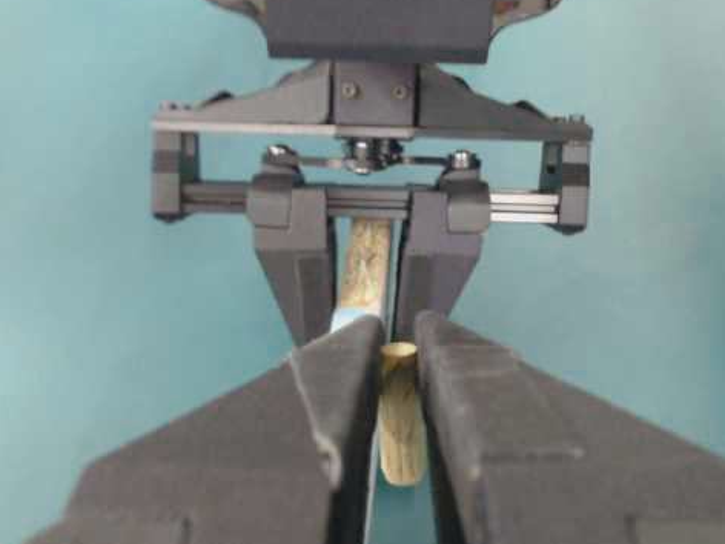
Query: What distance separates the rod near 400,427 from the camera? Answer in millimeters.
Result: The rod near 400,427 lies at roughly 156 mm from the camera.
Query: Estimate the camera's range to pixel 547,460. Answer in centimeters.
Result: The range from the camera to pixel 547,460 is 9 cm.
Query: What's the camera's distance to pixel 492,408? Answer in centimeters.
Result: The distance between the lens and pixel 492,408 is 11 cm.
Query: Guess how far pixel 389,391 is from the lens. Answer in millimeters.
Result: Pixel 389,391 is at a depth of 153 mm.
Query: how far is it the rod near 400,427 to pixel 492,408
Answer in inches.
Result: The distance separating the rod near 400,427 and pixel 492,408 is roughly 2 in.
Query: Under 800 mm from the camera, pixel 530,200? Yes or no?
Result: yes
